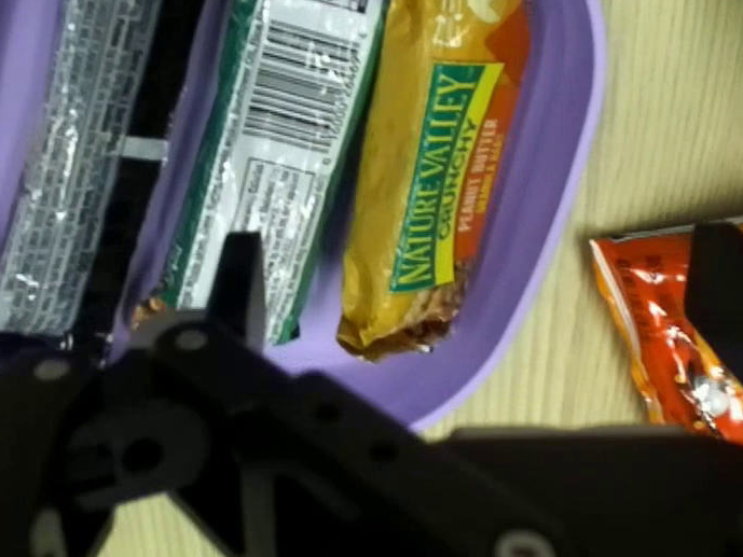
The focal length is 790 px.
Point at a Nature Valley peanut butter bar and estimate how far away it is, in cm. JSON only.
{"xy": [457, 39], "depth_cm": 20.0}
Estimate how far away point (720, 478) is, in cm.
8.6
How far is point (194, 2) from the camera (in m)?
0.210
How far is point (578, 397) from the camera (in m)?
0.288
